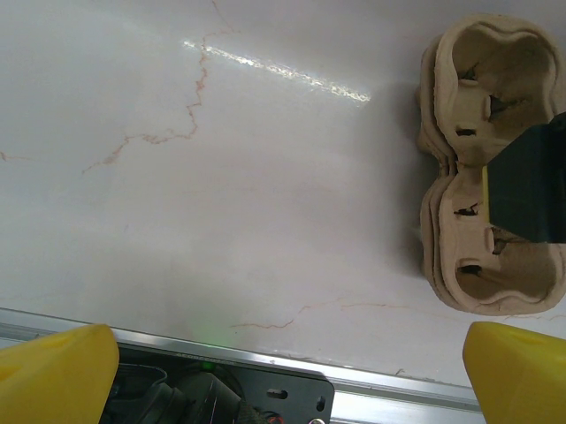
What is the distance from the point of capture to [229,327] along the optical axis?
26.2 centimetres

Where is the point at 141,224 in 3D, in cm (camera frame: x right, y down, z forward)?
(-10.6, 1.0, 25.7)

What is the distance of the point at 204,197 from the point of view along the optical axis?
268 mm

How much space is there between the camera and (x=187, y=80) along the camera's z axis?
0.274 m

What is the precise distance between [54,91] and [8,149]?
5.3cm

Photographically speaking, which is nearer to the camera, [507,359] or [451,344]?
[507,359]

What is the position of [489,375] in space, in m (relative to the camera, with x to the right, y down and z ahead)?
(0.050, 0.040, 0.083)

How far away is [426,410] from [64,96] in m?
0.379

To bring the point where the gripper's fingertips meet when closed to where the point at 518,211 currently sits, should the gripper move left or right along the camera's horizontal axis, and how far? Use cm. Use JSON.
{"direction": "right", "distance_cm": 12.2}

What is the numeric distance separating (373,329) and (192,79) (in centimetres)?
24.9

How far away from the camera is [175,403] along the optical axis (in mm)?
144

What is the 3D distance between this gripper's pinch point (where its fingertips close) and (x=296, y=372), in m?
0.198

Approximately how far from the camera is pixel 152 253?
256 mm

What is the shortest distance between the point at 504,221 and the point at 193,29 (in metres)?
0.263

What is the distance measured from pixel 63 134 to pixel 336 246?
0.224 meters

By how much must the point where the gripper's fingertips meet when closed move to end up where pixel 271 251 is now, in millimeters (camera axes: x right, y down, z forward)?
(-11, -4, 180)

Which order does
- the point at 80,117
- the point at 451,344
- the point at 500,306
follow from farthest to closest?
the point at 451,344 → the point at 80,117 → the point at 500,306

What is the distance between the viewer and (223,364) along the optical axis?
9.99 inches

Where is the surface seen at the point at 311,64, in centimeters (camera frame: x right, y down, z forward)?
(2.4, -12.5, 29.6)

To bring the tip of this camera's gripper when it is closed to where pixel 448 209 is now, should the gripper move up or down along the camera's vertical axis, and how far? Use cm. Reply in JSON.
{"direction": "up", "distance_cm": 3.6}

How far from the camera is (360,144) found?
0.976 feet

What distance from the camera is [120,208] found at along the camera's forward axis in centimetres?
25.5

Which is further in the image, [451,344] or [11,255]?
[451,344]

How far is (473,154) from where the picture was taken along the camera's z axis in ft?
0.807

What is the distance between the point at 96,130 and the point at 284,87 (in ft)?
0.492

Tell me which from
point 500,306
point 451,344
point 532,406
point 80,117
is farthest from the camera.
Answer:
point 451,344

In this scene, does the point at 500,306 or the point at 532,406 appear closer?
the point at 532,406
